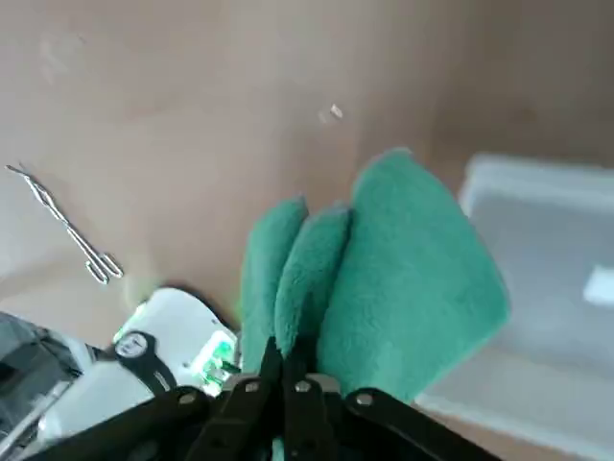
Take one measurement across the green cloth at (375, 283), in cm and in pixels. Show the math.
True size ≈ 14.0 cm
Opposite edges: (243, 363), (470, 226)
Size in pixels = √((470 − 243)² + (363 − 226)²) = 265 px
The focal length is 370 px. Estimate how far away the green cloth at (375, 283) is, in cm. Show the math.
Depth = focal length × true size / size in pixels = 370 × 14.0 / 265 = 19.5 cm
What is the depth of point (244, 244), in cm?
50.0
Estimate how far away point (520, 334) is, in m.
0.420
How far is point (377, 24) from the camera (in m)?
0.318
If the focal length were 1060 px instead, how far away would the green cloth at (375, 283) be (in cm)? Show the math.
Depth = focal length × true size / size in pixels = 1060 × 14.0 / 265 = 56.0 cm
